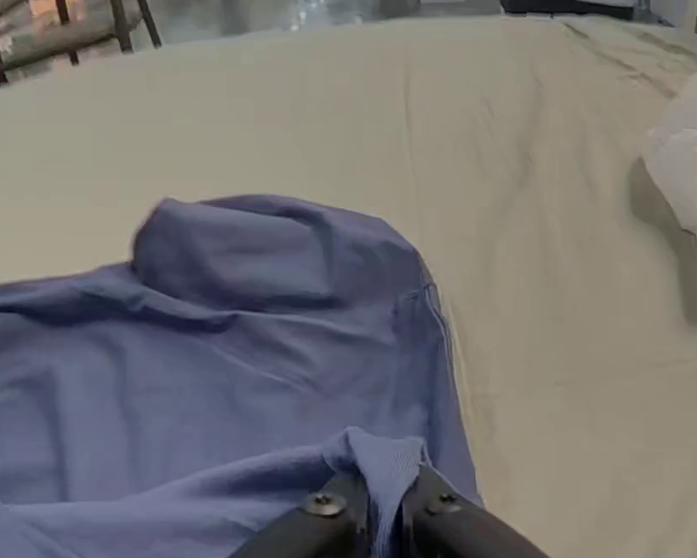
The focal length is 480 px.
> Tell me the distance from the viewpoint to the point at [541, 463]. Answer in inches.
8.5 in, roughly.
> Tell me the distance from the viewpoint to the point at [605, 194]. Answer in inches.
14.3 in, roughly.
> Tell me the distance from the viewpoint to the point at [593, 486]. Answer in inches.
7.9 in, roughly.
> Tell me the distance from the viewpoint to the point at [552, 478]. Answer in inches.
8.2 in, roughly.
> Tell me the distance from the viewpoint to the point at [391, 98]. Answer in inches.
20.8 in, roughly.
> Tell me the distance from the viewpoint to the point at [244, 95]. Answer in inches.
23.0 in, roughly.
